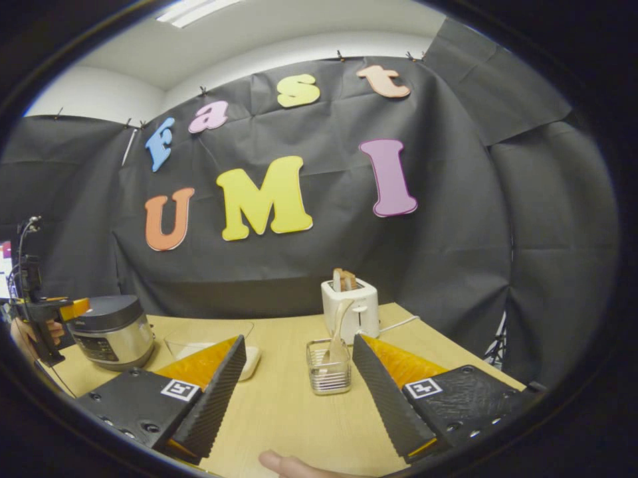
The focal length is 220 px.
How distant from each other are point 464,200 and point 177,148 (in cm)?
131.4

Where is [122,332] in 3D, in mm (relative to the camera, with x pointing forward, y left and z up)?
(295, 445, -234)

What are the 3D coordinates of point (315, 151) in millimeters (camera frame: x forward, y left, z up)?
(753, 5, 369)

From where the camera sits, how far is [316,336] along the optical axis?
57.2cm

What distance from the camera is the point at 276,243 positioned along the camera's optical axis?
74.8 cm

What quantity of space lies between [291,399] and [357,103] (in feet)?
3.554

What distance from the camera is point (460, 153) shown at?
2.056 ft

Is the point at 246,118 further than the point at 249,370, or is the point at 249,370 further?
the point at 246,118

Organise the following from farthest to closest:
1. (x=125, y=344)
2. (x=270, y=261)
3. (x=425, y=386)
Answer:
(x=270, y=261)
(x=125, y=344)
(x=425, y=386)

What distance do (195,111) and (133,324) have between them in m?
1.238

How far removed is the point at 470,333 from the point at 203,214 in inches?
46.51

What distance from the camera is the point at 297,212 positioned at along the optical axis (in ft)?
2.421

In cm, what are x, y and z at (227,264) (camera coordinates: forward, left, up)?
(76.6, 34.2, -10.4)

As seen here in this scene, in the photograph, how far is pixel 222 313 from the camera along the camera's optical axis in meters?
0.776

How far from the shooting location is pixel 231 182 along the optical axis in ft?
2.596

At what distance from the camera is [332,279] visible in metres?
0.730

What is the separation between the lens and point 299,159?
75.5 centimetres

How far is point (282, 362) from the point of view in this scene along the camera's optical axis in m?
0.424

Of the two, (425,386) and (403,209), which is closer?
(425,386)

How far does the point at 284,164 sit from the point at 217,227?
1.225 ft

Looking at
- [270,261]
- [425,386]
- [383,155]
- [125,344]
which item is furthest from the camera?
[270,261]

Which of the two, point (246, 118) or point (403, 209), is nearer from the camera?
point (403, 209)

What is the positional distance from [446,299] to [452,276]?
0.090m
